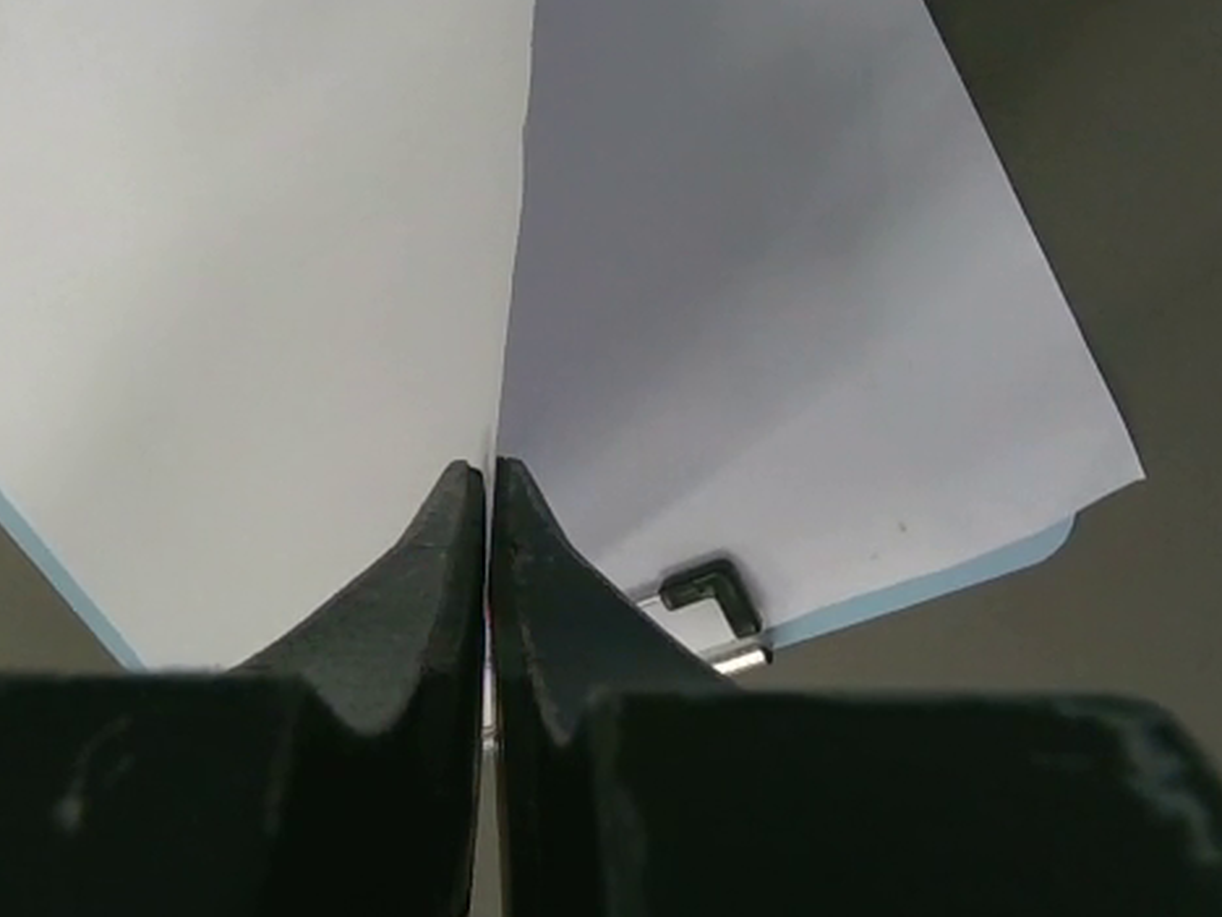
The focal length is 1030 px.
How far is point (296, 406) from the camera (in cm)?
21.7
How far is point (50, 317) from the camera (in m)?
0.221
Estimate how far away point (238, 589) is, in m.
0.243
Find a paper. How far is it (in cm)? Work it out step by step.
Pixel: (800, 353)
Endpoints: (520, 256), (945, 55)
Size in the image = sqrt((945 - 520)**2 + (256 - 55)**2) = 470 px
True size ~ 8.0 cm
Distance from the camera = focal length * true size / size in the image = 1030 * 8.0 / 470 = 17.5 cm
